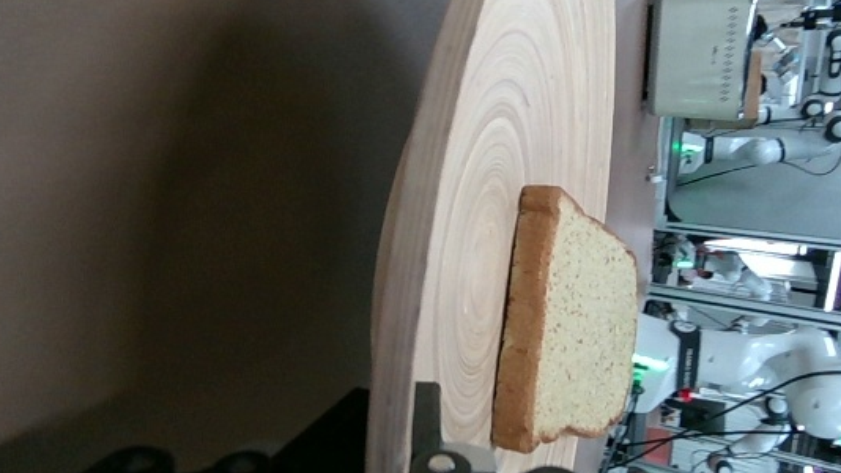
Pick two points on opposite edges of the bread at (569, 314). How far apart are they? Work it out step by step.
Physical size: about 9.6 cm
Endpoints: (555, 439), (582, 209)
Size in the image = sqrt((582 - 555)^2 + (439 - 209)^2) = 232 px
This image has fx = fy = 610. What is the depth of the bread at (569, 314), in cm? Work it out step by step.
Depth = focal length * physical size / size in the image = 610 * 9.6 / 232 = 25.2 cm
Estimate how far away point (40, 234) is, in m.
0.122
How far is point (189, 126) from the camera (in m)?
0.156
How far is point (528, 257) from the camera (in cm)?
23.7
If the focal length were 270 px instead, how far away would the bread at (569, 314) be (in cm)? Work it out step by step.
Depth = focal length * physical size / size in the image = 270 * 9.6 / 232 = 11.2 cm
